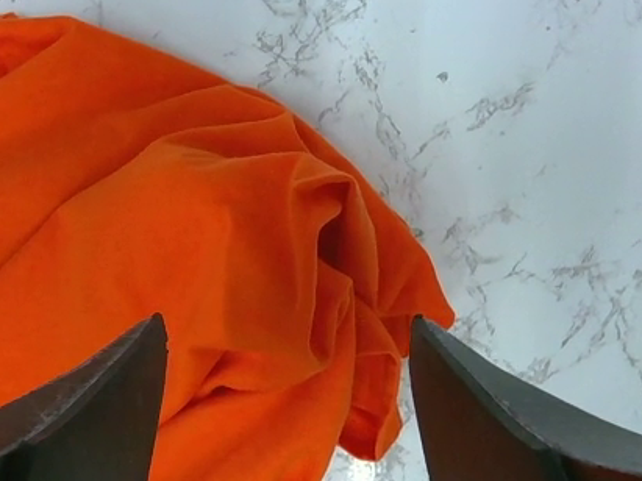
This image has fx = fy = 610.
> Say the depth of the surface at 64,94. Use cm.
27.4 cm, roughly.
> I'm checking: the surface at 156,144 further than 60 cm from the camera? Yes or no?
no
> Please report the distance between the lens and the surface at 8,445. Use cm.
7.4 cm from the camera.
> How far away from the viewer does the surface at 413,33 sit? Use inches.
Estimated at 12.2 in.
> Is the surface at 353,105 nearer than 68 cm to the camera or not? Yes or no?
yes
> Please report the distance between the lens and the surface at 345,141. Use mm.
Maybe 310 mm.
